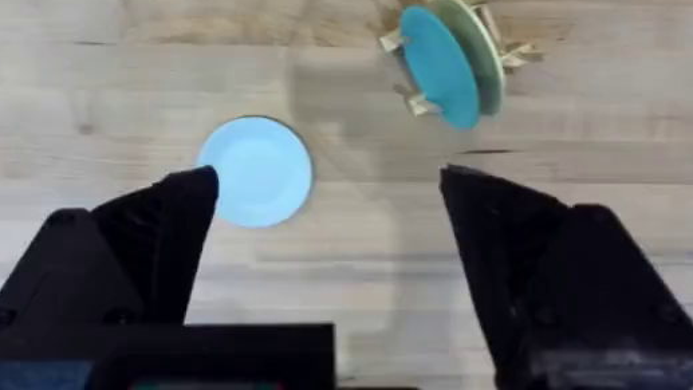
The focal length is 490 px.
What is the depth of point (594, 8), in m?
0.472
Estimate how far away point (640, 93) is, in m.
0.491
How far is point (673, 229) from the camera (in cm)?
52.3
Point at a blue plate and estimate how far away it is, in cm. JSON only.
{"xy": [254, 149], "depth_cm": 48.8}
